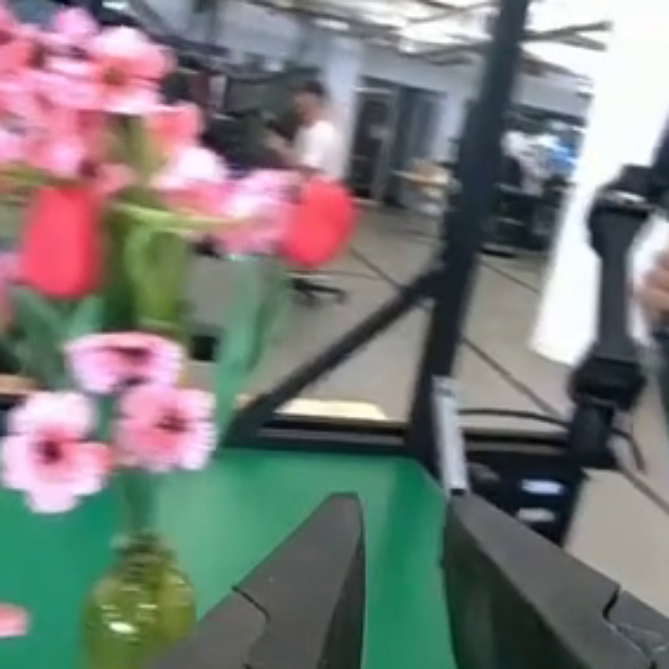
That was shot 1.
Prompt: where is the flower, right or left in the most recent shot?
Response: left

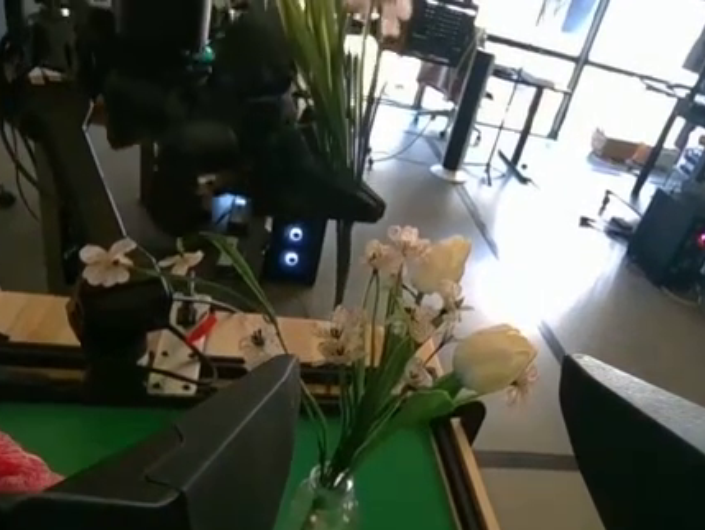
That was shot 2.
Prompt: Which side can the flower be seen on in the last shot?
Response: left

